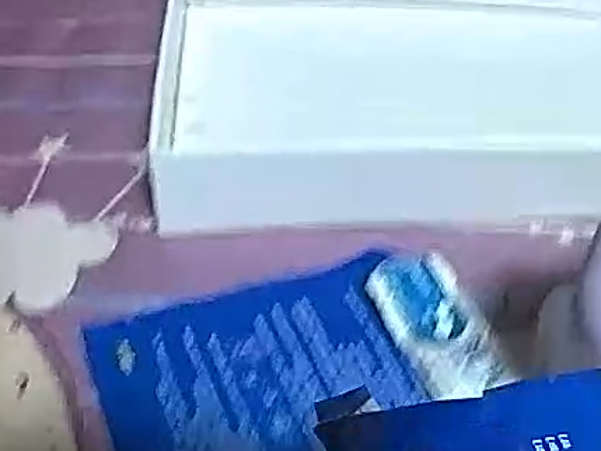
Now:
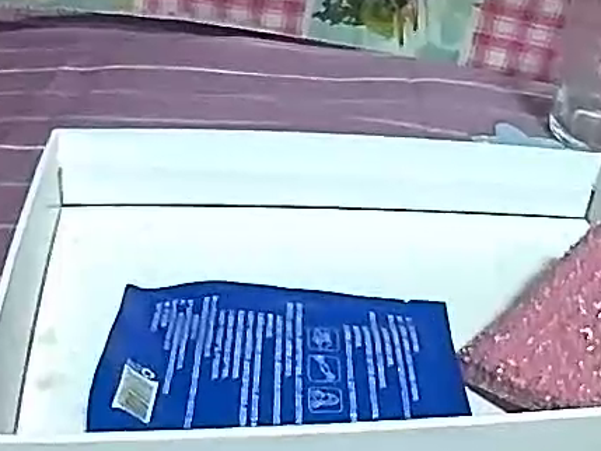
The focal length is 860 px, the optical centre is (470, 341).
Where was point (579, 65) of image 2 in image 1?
out of view
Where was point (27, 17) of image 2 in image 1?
out of view
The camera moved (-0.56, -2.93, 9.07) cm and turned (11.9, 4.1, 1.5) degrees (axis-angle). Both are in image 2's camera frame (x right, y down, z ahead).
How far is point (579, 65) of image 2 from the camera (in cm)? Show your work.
Match in image 1: out of view, so can't triangulate
Depth by eye: about 49.8 cm
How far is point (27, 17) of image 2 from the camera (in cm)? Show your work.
Match in image 1: out of view, so can't triangulate
Depth by eye: about 53.8 cm
